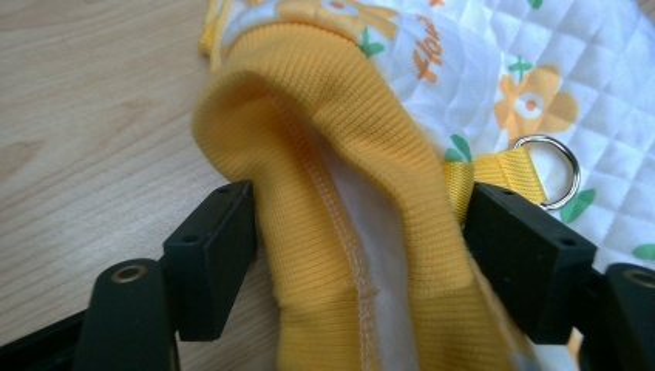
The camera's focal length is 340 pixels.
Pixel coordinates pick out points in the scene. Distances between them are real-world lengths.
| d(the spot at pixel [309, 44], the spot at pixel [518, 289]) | 69 mm. |
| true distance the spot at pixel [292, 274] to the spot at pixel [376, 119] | 42 mm. |
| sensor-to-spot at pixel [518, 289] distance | 72 mm. |
